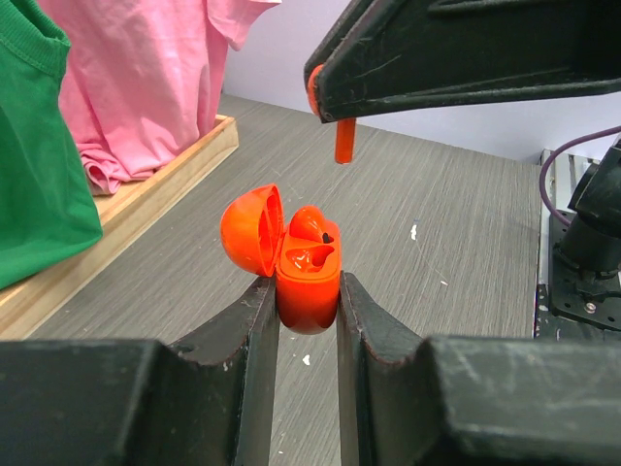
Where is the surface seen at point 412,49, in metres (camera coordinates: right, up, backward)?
(0.026, 0.048, -0.097)

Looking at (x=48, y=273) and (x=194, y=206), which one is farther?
(x=194, y=206)

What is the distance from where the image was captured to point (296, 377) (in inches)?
13.40

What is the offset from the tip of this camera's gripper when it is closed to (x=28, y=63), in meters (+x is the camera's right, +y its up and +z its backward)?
(-0.193, 0.135, -0.110)

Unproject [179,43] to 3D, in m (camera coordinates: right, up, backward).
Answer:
(-0.172, 0.250, -0.492)

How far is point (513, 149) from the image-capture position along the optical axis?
0.71 metres

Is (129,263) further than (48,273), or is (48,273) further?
(129,263)

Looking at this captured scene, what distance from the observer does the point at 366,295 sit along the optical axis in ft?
0.37

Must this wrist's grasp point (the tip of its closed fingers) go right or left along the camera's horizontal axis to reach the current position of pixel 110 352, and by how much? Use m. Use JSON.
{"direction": "left", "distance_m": 0.016}

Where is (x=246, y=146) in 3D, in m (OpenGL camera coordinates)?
(-0.113, 0.156, -0.670)

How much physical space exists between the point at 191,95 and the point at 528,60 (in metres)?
0.51

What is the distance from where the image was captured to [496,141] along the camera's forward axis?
2.357 feet

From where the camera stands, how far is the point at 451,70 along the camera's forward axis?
10.1cm

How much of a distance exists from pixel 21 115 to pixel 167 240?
0.22 m

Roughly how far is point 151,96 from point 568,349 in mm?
591

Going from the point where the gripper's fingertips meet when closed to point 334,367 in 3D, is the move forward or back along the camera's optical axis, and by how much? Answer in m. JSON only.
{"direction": "forward", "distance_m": 0.198}

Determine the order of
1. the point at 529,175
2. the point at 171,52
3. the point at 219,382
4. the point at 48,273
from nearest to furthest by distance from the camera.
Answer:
1. the point at 219,382
2. the point at 48,273
3. the point at 171,52
4. the point at 529,175

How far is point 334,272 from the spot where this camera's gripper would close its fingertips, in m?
0.03

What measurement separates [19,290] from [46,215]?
73 millimetres

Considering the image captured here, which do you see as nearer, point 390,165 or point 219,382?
point 219,382

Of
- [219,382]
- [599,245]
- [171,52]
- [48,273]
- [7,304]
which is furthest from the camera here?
[171,52]

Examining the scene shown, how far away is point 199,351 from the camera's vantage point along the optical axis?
70mm

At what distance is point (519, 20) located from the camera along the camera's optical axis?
0.315ft

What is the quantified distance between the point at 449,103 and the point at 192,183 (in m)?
0.51

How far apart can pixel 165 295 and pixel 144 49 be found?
319mm

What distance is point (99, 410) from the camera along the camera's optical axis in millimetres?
31

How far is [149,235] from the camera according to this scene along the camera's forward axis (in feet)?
1.58
